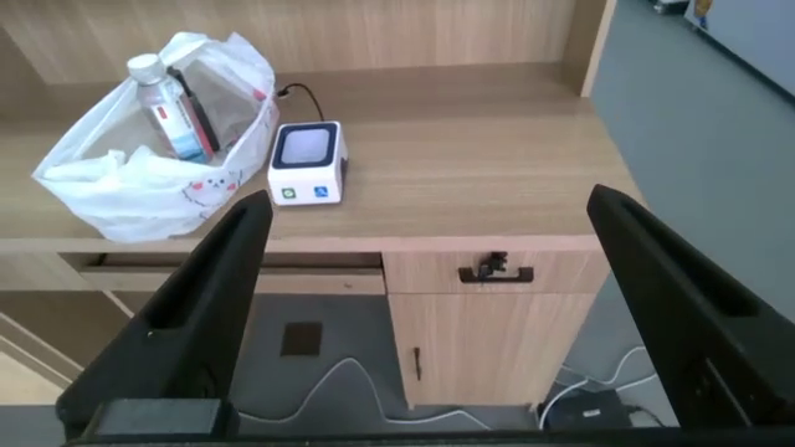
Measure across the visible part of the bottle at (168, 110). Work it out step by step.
Actual size ≈ 5.4 cm
Opposite edges: (151, 120), (189, 99)
Apparent size = √((189 - 151)² + (120 - 99)²) = 43 px
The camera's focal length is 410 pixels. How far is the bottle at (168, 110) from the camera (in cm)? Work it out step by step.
Distance from the camera = focal length × actual size / apparent size = 410 × 5.4 / 43 = 51.5 cm
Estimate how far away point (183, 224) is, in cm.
54.6
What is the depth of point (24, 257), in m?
0.628
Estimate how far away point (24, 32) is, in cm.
82.9
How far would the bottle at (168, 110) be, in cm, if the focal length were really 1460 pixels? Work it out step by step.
Distance from the camera = focal length × actual size / apparent size = 1460 × 5.4 / 43 = 183.3 cm
